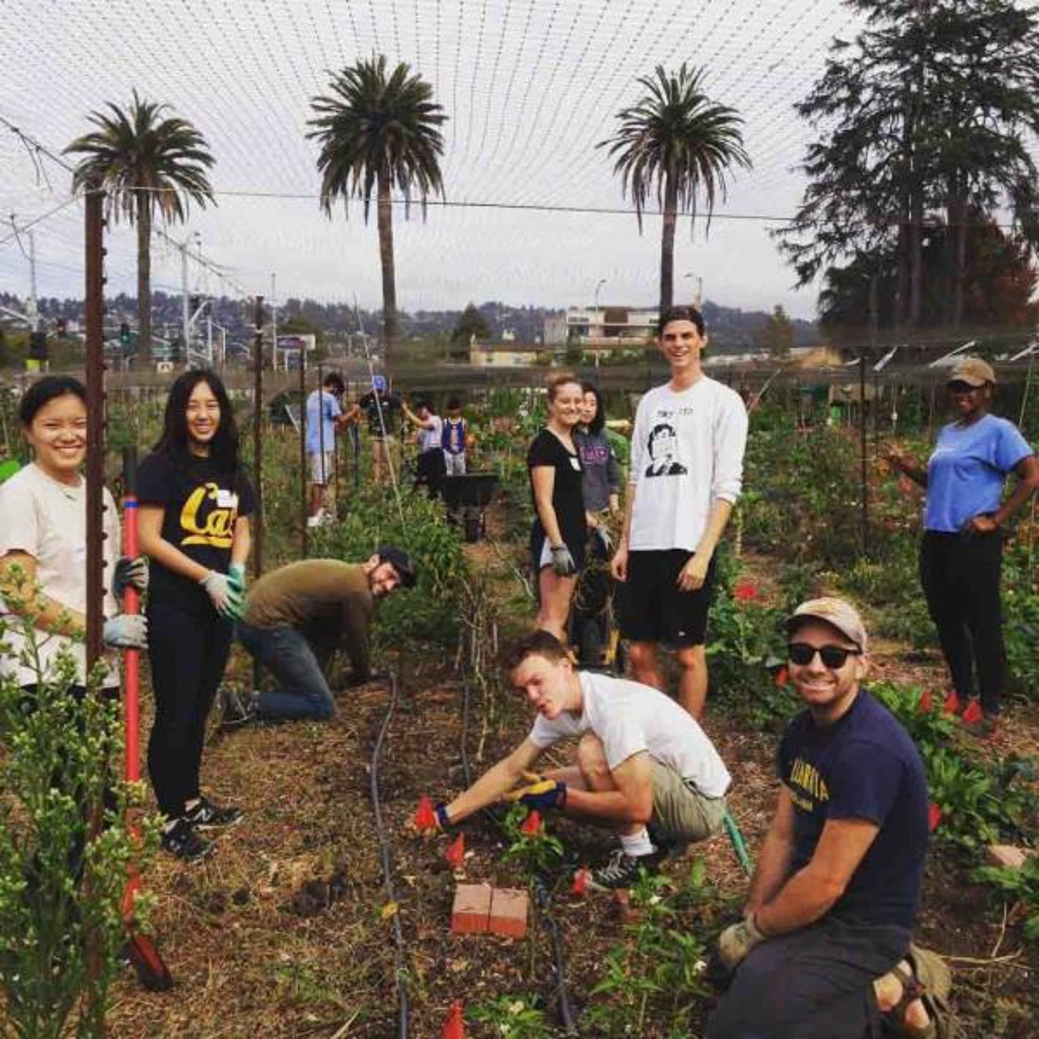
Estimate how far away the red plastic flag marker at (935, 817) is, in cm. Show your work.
Opposite edges: (935, 802), (935, 832)
Physical size parallel to the image plane ≈ 8.3 cm
Size in pixels = 832 - 802 = 30 px
Focal length ≈ 1020 px
Distance = focal length * physical size / size in pixels = 1020 * 8.3 / 30 = 282.2 cm
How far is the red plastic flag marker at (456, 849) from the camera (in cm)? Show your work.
Opposite edges: (457, 834), (457, 870)
Physical size parallel to the image plane ≈ 10.4 cm
Size in pixels = 870 - 834 = 36 px
Distance = focal length * physical size / size in pixels = 1020 * 10.4 / 36 = 294.7 cm
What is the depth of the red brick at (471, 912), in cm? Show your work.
Opposite edges: (471, 883), (471, 934)
Physical size parallel to the image plane ≈ 13.5 cm
Size in pixels = 934 - 883 = 51 px
Distance = focal length * physical size / size in pixels = 1020 * 13.5 / 51 = 270.0 cm
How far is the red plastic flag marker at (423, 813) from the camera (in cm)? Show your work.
Opposite edges: (425, 797), (425, 833)
Physical size parallel to the image plane ≈ 11.2 cm
Size in pixels = 833 - 797 = 36 px
Distance = focal length * physical size / size in pixels = 1020 * 11.2 / 36 = 317.3 cm
